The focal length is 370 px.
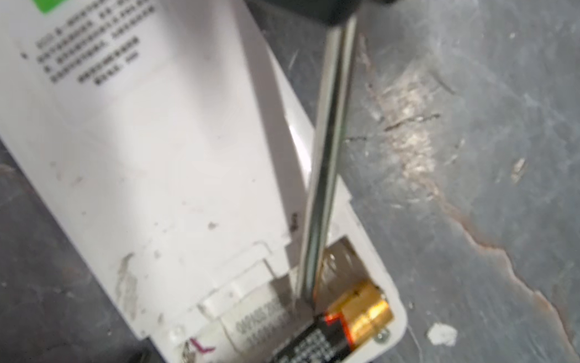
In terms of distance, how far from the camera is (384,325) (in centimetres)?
8.5

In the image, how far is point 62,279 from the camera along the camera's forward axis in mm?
89

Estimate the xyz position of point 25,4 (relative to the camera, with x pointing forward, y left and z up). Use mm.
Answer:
(70, 55, 35)

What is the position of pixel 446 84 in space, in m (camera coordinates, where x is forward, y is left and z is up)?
(0.099, -0.039, 0.023)

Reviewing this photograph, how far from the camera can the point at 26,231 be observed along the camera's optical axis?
0.086 meters

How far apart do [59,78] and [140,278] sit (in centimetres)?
4.3

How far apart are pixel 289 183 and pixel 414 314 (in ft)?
0.172

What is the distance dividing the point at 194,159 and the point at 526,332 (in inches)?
3.98

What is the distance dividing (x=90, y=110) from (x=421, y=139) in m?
0.080

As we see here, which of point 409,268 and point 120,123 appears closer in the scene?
point 120,123

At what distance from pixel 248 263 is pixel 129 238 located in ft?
0.086

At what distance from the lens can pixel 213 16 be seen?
0.079m

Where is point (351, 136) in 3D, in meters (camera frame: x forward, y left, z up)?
(0.096, -0.015, 0.011)

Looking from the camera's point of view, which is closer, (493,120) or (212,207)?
(212,207)

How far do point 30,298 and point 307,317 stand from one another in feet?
0.228

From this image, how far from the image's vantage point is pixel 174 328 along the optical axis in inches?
3.20

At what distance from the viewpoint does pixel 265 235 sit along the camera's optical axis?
0.269 feet

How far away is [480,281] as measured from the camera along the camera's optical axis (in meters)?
0.108

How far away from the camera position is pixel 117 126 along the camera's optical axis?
0.074 m

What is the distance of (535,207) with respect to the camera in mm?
108

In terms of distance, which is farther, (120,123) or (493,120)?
(493,120)
